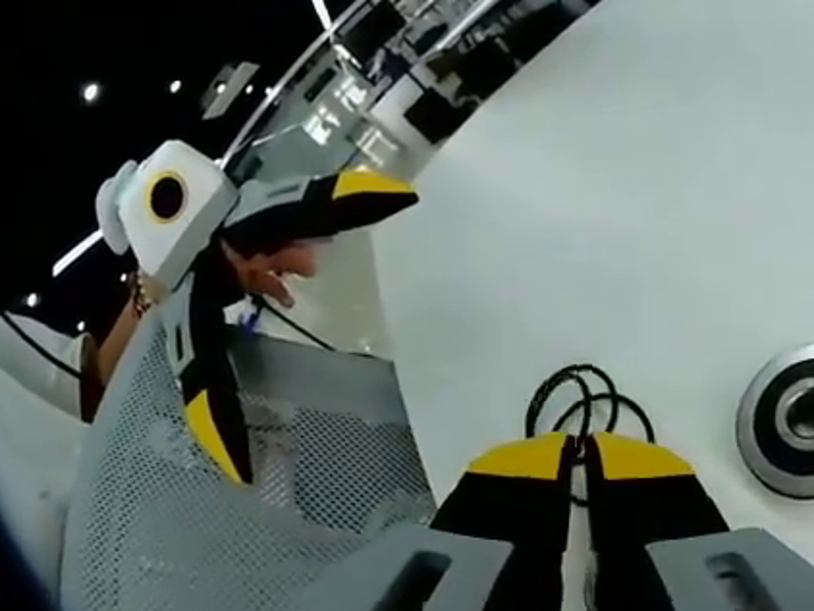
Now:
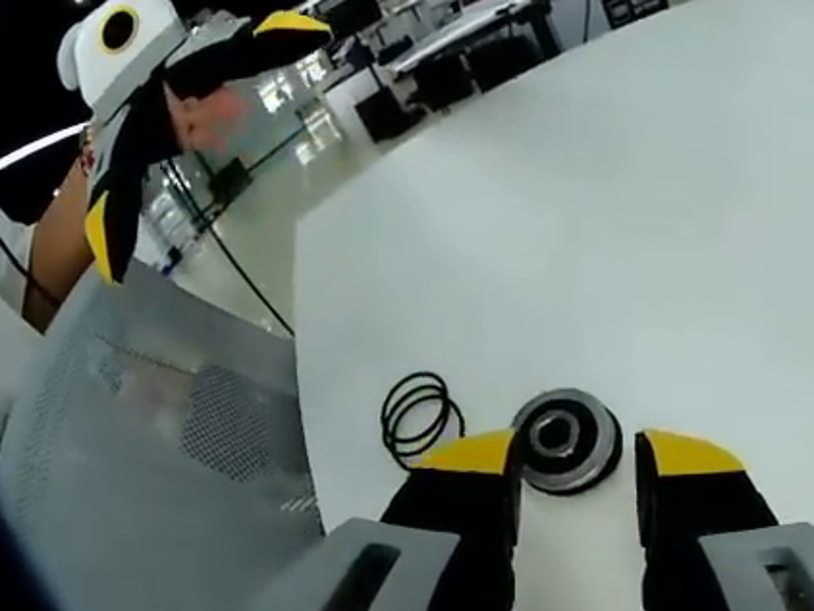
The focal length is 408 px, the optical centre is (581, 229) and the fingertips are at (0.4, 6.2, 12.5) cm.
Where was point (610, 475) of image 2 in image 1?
out of view
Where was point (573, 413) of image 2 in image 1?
out of view
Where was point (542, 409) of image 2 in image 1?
[788, 379]
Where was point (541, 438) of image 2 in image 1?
[790, 423]
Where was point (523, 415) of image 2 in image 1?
[756, 392]
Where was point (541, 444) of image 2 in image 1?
[792, 432]
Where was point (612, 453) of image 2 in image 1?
out of view
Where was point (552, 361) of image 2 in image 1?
[724, 326]
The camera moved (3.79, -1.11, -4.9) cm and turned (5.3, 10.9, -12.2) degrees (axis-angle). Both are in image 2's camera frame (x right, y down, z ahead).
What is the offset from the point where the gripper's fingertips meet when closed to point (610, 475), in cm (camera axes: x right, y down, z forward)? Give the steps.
Match in image 1: out of view, so can't triangulate
Depth ~ 13.5 cm
Right of the camera ~ 1.1 cm
Down from the camera ~ 9.4 cm
Offset = (right, down, depth) - fingertips = (1.1, 9.4, 13.5) - (0.4, 6.2, 12.5) = (0.7, 3.2, 1.0) cm
Between the fingers? no
